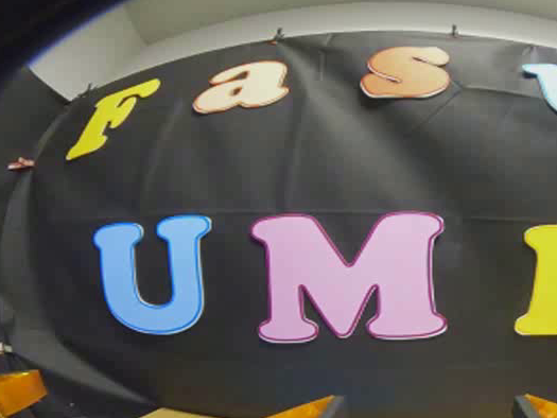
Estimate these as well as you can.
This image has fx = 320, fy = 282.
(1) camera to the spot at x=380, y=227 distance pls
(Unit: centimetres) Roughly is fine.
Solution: Depth: 60 centimetres.
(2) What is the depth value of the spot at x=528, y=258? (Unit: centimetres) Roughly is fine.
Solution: Maybe 49 centimetres.
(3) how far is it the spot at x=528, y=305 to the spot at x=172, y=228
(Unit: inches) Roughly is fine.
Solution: Around 33 inches.
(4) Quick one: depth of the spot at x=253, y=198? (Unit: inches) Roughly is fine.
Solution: Approximately 28 inches.
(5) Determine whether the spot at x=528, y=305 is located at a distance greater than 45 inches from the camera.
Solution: no
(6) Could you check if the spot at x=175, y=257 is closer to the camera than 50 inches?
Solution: yes
